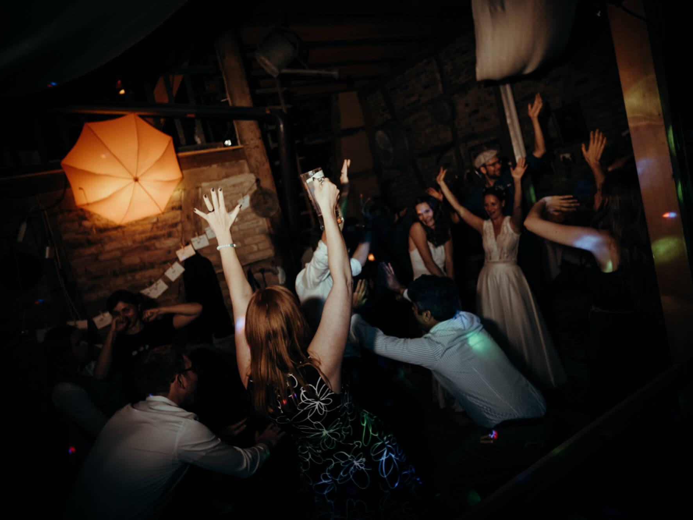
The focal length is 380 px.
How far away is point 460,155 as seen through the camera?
19.3 ft

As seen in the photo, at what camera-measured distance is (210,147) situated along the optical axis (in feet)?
15.1

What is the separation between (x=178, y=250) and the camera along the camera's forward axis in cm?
448

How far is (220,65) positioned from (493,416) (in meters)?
4.75

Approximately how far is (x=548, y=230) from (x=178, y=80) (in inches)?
198

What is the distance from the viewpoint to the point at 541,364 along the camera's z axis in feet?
10.6

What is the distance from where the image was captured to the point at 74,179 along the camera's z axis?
12.0 ft

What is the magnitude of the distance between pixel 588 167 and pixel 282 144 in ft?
11.6

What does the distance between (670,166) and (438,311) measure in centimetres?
146

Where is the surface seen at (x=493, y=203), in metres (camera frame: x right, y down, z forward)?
(1.34, -0.51, 3.42)

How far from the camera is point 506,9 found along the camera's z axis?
3.12 meters

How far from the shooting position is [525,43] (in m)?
3.27

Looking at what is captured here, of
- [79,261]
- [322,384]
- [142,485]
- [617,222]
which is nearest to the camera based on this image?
[322,384]

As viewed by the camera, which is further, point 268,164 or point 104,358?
point 268,164

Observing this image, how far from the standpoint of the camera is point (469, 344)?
2017 millimetres

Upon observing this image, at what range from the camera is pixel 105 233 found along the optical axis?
4.31 m

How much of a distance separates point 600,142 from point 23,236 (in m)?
5.49

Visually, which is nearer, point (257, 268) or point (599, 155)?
point (599, 155)

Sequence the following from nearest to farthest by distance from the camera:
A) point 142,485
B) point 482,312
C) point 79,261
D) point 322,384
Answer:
point 322,384, point 142,485, point 482,312, point 79,261

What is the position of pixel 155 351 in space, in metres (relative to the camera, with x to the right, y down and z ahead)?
(-1.02, 0.49, 2.09)

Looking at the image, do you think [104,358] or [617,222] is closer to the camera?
[617,222]

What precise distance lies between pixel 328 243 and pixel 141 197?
10.2ft

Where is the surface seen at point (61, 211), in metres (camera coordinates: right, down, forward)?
(-3.00, -0.51, 4.17)
